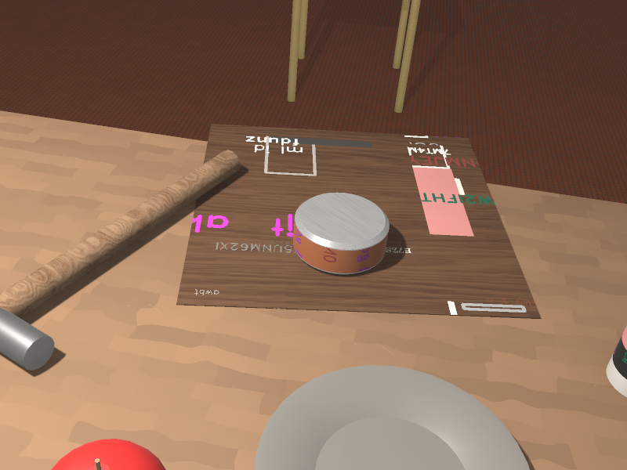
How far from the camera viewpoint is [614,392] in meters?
0.529

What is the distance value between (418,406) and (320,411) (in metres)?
0.069

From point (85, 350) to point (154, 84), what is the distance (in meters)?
2.107

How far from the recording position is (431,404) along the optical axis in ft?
1.617

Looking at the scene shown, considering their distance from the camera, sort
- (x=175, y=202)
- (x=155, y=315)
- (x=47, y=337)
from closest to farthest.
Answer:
(x=47, y=337) < (x=155, y=315) < (x=175, y=202)

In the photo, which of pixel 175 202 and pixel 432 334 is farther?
pixel 175 202

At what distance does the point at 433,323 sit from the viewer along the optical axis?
574 mm

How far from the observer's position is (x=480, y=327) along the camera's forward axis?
1.886ft

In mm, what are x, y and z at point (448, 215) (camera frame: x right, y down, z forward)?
(135, -19, 698)

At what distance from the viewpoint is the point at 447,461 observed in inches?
18.25

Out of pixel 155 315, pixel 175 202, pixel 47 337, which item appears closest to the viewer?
pixel 47 337

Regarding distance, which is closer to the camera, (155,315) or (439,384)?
(439,384)

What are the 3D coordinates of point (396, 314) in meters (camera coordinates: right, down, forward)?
(0.068, 0.066, 0.579)

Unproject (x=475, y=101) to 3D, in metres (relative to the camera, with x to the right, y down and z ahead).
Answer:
(0.596, -0.493, 2.581)

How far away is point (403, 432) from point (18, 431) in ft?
0.843

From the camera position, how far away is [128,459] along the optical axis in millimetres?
376

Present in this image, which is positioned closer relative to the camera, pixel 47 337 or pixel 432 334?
pixel 47 337

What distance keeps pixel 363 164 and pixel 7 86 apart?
2.015 m

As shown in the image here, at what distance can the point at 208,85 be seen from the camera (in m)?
2.518

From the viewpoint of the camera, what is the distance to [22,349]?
0.488 m

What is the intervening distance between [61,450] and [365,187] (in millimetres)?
398

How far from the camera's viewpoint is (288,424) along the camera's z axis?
467 mm

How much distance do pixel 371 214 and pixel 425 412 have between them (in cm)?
20.1
